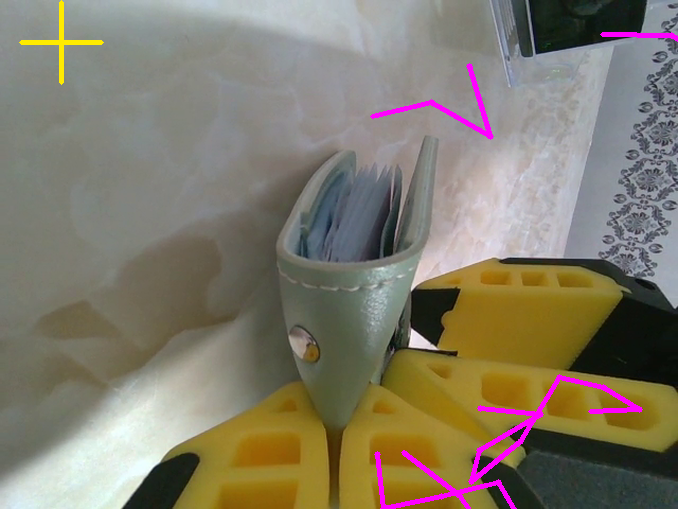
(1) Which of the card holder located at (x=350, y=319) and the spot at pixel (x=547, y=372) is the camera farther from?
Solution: That would be the spot at pixel (x=547, y=372).
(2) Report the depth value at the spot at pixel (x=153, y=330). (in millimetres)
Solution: 93 millimetres, roughly.
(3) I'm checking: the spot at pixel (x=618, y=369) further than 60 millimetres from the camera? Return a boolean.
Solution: true
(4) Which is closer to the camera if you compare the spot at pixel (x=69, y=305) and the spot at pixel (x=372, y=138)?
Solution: The spot at pixel (x=69, y=305) is nearer the lens.
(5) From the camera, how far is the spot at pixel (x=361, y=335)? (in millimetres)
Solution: Depth: 69 millimetres.
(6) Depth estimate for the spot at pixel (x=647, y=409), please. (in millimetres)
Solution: About 85 millimetres from the camera.
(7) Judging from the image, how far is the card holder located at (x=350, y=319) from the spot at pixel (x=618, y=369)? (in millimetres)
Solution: Approximately 111 millimetres.
